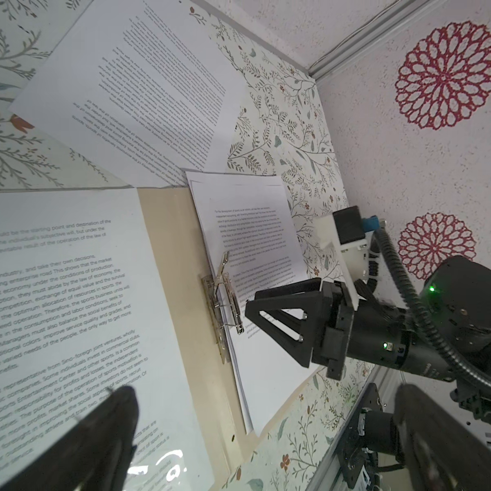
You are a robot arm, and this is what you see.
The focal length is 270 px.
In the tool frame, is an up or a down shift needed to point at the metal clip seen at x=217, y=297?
Down.
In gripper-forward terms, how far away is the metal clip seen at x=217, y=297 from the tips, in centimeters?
21.2cm.
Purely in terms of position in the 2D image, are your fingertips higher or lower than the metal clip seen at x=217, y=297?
Lower.
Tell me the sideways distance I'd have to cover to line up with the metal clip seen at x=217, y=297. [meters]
0.063m to the left.
